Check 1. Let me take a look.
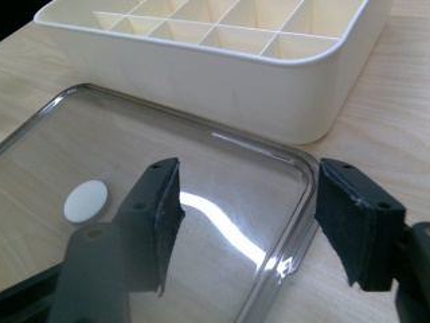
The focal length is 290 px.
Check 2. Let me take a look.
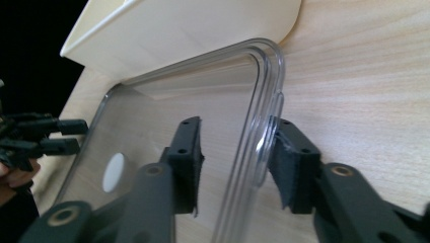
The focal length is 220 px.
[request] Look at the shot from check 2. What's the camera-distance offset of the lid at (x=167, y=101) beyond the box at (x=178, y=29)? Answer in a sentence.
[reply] That's about 6.3 cm.
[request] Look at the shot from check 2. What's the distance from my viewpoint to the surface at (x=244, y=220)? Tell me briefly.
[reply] Estimated at 11.0 cm.
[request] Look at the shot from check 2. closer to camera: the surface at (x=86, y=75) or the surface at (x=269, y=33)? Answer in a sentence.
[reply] I'd say the surface at (x=269, y=33).
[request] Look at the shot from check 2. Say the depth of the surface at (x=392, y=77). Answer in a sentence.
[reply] It's about 9.6 cm away.
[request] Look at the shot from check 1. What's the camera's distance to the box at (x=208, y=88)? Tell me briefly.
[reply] Somewhere near 20.2 cm.
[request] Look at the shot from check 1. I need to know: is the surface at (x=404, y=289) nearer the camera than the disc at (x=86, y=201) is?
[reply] Yes
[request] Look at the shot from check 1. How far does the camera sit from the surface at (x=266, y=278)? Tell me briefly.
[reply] 16.0 cm from the camera.
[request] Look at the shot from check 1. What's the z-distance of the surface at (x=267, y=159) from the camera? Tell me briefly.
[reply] Close to 20.7 cm.
